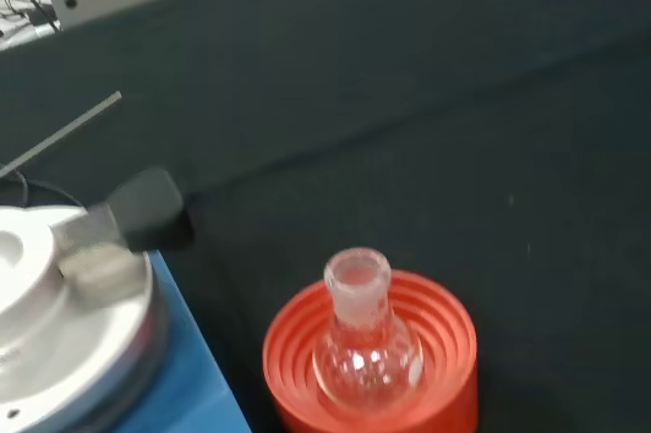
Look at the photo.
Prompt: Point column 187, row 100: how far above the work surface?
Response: 0.0 inches.

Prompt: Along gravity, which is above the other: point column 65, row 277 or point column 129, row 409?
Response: Point column 65, row 277.

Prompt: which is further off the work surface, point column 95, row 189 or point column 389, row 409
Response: Point column 389, row 409.

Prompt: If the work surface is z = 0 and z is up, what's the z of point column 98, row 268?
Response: 3.8 inches.

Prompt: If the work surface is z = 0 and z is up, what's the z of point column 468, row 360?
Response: 1.9 inches.

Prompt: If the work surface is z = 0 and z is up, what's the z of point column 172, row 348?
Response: 2.3 inches.

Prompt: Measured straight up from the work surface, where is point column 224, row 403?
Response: 2.4 inches.

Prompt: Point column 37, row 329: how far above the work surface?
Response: 3.9 inches.

